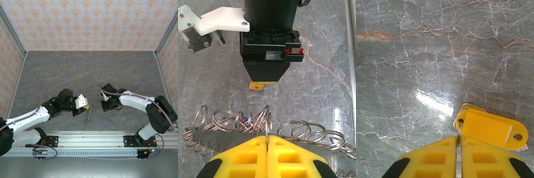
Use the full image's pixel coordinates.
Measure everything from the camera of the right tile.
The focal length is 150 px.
* **sideways and up-down fingertip shift to the yellow-tagged key at (x=490, y=128):** 2.0 cm right, then 0.8 cm up
* **camera depth of the yellow-tagged key at (x=490, y=128):** 9.3 cm
